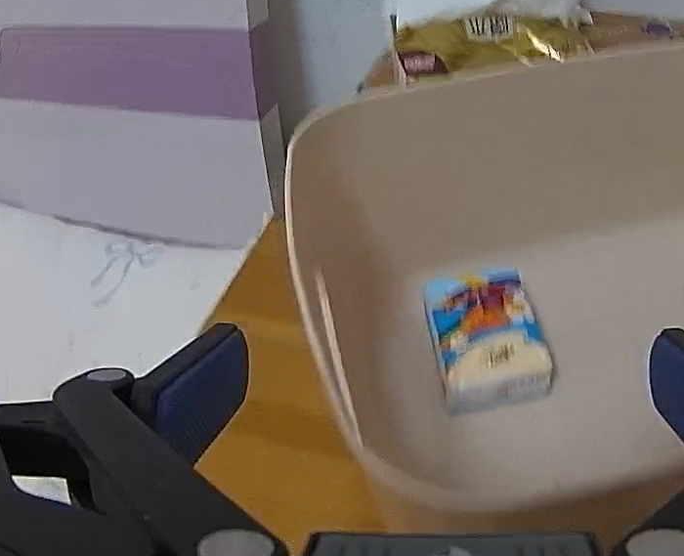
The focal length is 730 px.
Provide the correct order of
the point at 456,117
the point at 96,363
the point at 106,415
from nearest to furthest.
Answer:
the point at 106,415 → the point at 456,117 → the point at 96,363

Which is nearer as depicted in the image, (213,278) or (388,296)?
(388,296)

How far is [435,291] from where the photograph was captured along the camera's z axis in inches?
13.86

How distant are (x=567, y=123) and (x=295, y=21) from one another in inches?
18.56

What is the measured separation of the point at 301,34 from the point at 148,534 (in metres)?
0.727

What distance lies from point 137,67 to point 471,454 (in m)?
0.563

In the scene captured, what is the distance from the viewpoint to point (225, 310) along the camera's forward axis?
15.70 inches

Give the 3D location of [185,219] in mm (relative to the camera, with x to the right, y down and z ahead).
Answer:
(-177, -62, 811)

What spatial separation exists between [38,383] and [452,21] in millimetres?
576

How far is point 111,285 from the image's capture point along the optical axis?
2.658 ft

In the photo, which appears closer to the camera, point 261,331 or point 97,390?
point 97,390

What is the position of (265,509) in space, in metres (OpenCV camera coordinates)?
(-0.035, 0.101, 0.307)

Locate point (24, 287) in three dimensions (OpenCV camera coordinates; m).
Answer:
(-0.385, 0.023, 0.828)

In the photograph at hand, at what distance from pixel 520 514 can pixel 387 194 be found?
19.9cm

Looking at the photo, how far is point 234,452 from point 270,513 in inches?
1.45

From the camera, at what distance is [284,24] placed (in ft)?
2.421

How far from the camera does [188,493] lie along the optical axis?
0.077 meters

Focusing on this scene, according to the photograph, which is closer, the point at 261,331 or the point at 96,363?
the point at 261,331

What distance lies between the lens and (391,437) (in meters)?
0.314

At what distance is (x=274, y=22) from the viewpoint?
74.2 cm

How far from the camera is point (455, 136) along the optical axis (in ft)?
1.074

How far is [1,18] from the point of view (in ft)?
2.449

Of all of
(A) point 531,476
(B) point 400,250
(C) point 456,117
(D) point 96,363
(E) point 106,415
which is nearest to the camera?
(E) point 106,415
